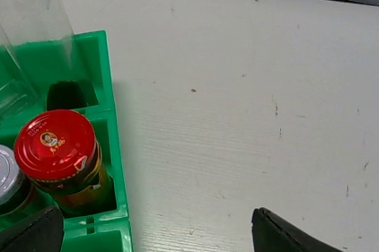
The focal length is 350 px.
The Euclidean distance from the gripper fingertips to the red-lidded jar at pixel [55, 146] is 16.0 cm.
